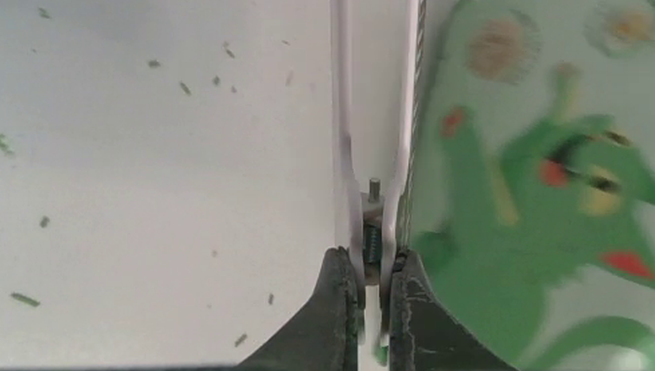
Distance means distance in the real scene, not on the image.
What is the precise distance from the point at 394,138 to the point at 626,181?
0.147 metres

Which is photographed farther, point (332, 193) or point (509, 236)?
point (332, 193)

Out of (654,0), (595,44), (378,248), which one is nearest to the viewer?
(378,248)

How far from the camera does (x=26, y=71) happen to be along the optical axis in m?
0.219

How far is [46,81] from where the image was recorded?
22.4 centimetres

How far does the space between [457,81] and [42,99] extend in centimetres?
24.5

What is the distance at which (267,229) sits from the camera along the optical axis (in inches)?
12.15

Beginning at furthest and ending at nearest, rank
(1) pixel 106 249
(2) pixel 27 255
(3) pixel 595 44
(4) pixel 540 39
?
(4) pixel 540 39
(3) pixel 595 44
(1) pixel 106 249
(2) pixel 27 255

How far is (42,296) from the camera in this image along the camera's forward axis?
230mm

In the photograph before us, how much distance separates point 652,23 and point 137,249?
27.2cm

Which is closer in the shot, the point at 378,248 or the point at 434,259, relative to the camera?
the point at 378,248

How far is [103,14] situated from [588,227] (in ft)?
0.803

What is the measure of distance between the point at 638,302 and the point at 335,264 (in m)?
0.200

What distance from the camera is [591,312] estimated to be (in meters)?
0.272

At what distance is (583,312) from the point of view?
275 millimetres

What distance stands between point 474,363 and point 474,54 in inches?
12.61

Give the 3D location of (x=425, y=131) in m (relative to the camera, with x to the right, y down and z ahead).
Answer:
(0.066, -0.036, 0.381)

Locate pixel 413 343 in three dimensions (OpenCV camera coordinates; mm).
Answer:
(13, 23, 84)

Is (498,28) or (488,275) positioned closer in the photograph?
(488,275)

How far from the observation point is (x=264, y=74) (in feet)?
0.979

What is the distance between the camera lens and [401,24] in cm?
37.4

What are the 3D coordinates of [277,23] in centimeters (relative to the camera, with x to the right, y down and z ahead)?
(-2.5, -8.4, 30.2)

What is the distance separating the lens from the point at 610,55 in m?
0.295
